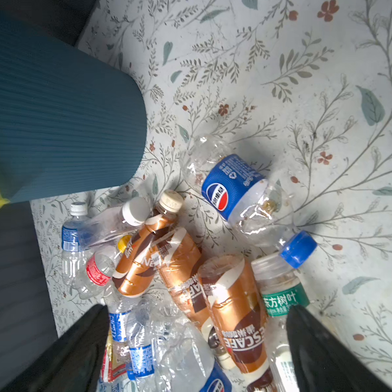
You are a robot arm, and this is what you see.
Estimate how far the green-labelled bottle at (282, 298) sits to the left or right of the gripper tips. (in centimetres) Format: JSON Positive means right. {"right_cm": 7.9}
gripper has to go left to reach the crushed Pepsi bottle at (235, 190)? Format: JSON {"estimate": false}
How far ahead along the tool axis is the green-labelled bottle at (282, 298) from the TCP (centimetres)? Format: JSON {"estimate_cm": 7.6}
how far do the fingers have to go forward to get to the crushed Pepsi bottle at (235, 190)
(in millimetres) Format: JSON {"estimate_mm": 123}
